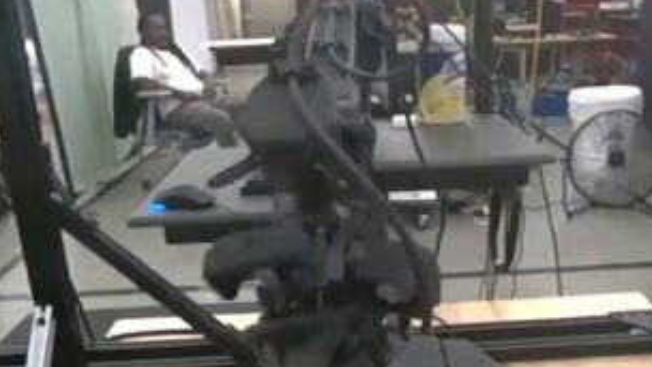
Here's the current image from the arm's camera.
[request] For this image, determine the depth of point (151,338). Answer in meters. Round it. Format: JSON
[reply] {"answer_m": 0.9}
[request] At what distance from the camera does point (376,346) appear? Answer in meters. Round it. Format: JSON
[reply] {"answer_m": 0.4}
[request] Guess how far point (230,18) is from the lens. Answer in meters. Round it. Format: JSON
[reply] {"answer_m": 5.6}
